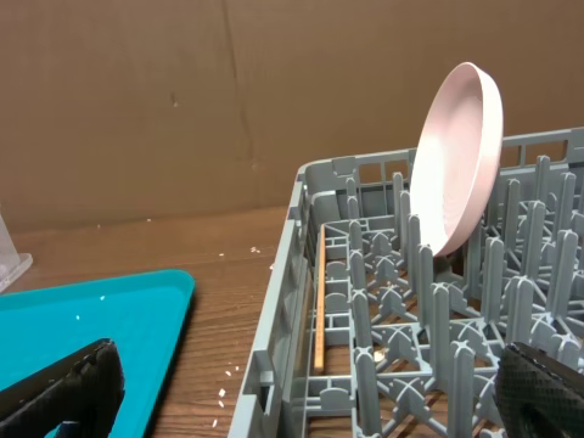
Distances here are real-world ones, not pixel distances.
| point (67,163) ↔ point (357,144) distance | 18.8 inches |
| tape pixel | No tape visible |
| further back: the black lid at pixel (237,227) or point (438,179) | Not found |
| distance point (381,76) to point (409,344) | 14.9 inches |
